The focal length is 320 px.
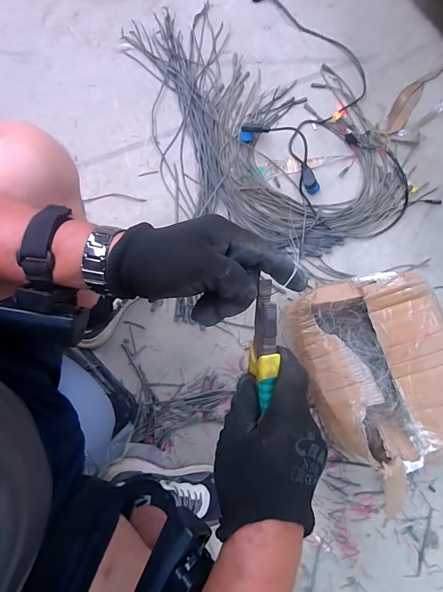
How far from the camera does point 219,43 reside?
2.603ft

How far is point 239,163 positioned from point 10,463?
2.205ft

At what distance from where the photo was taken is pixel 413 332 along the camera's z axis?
0.582 meters

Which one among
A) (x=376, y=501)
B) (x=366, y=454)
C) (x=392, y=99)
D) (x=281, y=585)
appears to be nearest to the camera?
(x=281, y=585)

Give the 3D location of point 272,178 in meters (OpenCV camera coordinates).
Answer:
(0.121, -0.284, 0.745)

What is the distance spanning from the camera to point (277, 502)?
23.1 centimetres

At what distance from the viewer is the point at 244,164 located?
0.732 meters

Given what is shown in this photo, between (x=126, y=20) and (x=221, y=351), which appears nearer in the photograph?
(x=221, y=351)

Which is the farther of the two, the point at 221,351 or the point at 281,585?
the point at 221,351

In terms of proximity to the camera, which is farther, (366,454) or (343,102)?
(343,102)

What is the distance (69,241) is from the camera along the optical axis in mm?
245

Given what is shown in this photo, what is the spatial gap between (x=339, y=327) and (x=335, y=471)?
0.299 metres

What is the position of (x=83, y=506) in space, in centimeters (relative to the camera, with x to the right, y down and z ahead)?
(-16.6, 24.9, 41.3)

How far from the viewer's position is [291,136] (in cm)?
74.7

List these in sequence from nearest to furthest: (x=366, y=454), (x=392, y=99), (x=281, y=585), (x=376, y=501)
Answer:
(x=281, y=585) → (x=366, y=454) → (x=376, y=501) → (x=392, y=99)

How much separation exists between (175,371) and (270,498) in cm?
50.0

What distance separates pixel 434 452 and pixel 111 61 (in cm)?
112.2

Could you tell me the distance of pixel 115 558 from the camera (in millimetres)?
373

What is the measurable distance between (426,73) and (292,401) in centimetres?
93.5

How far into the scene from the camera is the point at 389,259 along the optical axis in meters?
0.718

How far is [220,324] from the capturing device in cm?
71.7

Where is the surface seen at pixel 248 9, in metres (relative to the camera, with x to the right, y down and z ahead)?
(0.073, -0.783, 0.811)

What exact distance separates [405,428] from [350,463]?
0.159m
